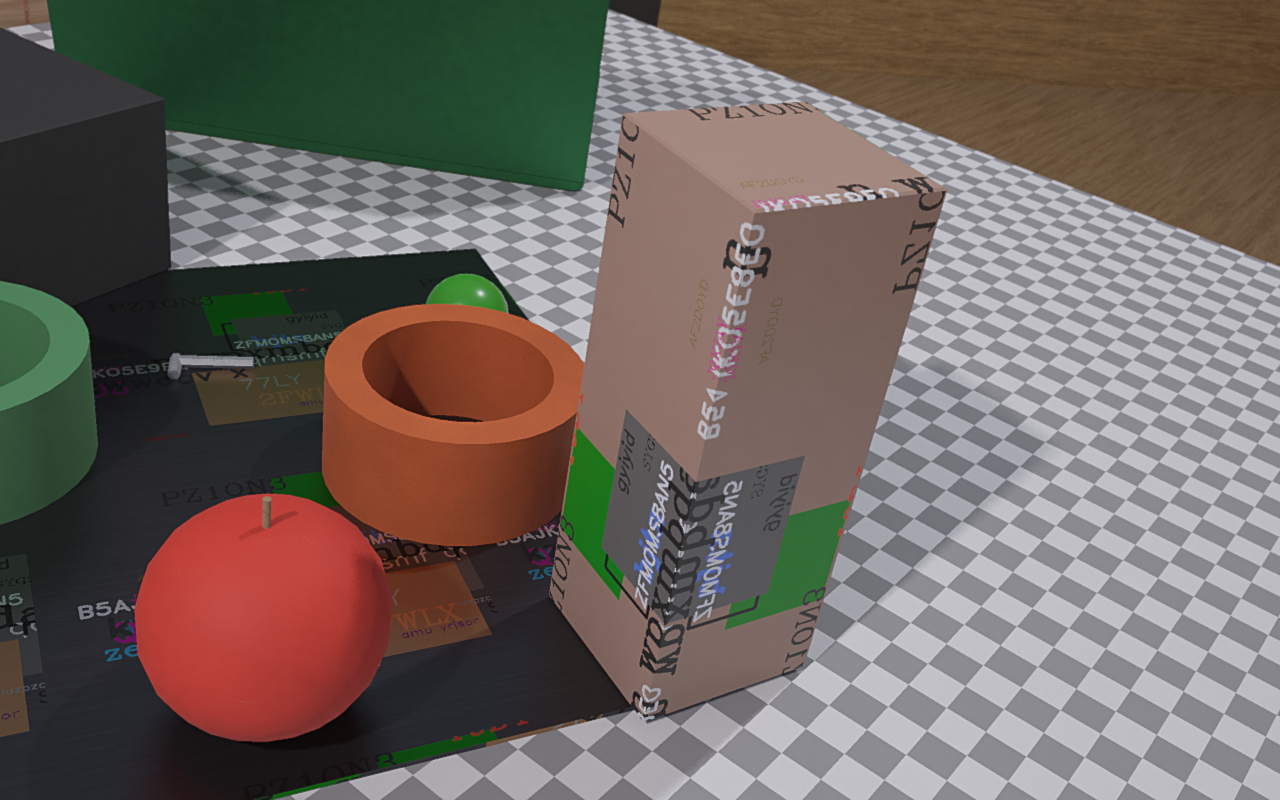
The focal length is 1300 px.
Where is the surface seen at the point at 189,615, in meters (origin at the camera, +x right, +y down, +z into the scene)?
(-0.127, 0.061, 0.369)

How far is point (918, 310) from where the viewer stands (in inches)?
29.15

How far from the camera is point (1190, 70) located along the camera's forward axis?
3.692 metres

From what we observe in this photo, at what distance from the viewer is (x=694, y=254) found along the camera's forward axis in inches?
14.39

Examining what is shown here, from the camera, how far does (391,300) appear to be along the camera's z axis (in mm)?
653

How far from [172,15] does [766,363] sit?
51.8 cm

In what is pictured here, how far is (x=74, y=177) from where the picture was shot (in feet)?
1.883

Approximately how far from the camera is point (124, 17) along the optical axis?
741 mm

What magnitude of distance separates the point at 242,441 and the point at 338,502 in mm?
56

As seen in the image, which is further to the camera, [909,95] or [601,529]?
[909,95]

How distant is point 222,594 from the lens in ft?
1.210

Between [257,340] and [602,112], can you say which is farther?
[602,112]

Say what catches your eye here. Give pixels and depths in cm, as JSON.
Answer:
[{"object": "laptop", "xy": [364, 76], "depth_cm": 75.9}]

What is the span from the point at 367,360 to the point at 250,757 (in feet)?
0.578

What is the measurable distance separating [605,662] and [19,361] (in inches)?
10.57

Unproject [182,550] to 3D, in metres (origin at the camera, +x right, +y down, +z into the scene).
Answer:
(-0.134, 0.044, 0.381)

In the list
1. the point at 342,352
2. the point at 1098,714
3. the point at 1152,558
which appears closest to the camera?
the point at 1098,714

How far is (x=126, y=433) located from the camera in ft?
1.735
